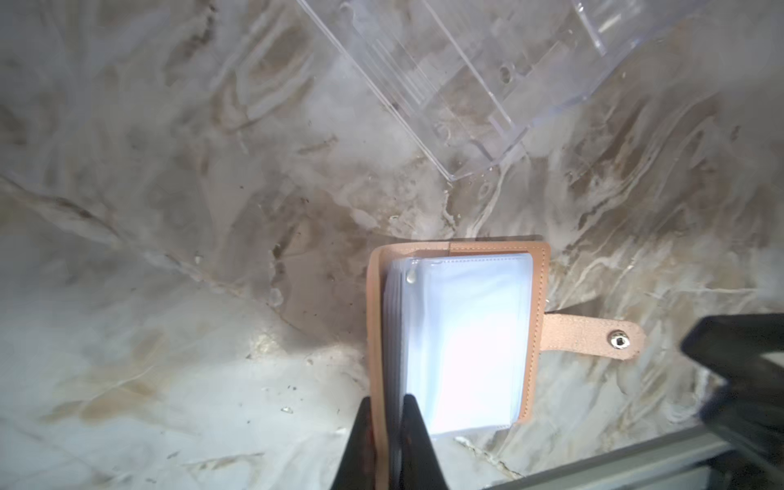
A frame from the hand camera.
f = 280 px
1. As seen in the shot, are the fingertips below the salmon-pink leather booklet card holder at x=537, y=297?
Yes.
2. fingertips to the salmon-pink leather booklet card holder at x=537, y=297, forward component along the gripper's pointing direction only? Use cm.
6.9 centimetres.
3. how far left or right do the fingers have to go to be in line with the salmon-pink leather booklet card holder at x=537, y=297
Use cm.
8.8 centimetres to the right.
